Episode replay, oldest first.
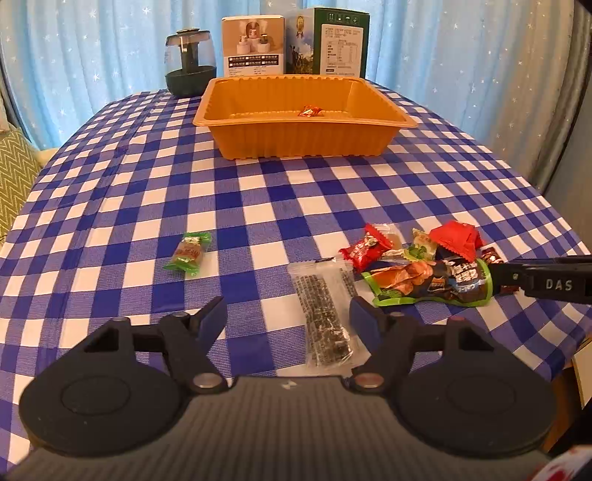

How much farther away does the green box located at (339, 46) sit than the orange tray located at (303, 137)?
about 15 centimetres
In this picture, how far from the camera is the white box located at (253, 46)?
about 50 centimetres
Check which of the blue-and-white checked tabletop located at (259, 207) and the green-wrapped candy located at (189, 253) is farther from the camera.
the blue-and-white checked tabletop
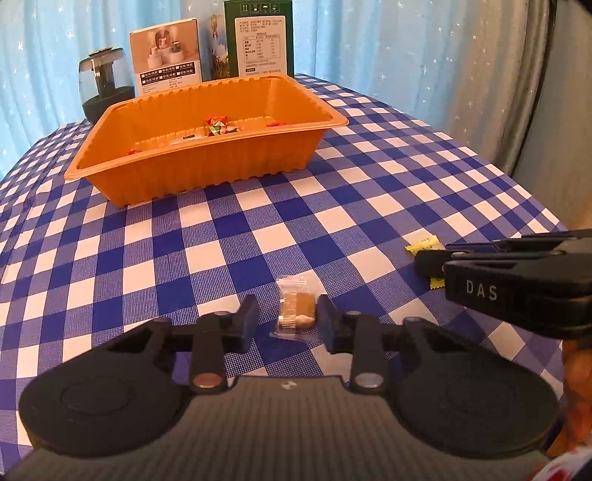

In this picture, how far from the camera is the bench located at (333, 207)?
about 25 centimetres
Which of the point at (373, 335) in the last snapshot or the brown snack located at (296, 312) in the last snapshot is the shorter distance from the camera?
the point at (373, 335) in the last snapshot
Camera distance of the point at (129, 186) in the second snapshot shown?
about 23 centimetres
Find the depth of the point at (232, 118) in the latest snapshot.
about 39 centimetres
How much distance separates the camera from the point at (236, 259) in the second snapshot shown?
about 21 centimetres
